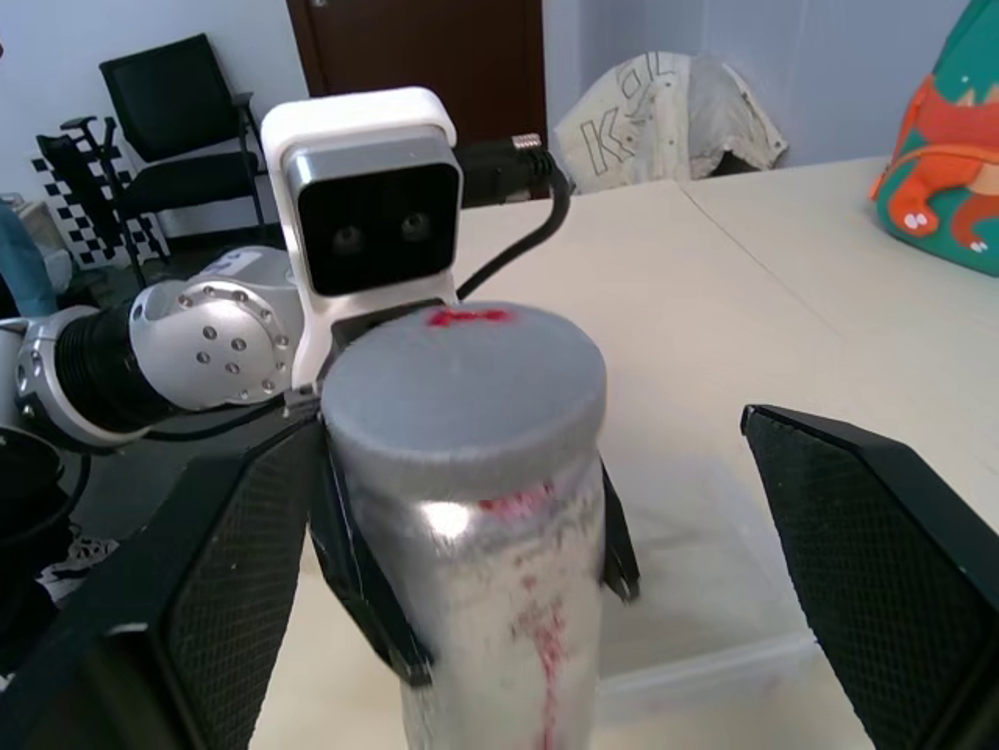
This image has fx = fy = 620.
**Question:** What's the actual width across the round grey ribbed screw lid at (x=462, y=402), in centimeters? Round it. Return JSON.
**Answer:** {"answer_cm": 5}

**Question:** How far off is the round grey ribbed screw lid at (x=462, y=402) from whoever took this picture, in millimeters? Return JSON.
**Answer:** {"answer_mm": 98}

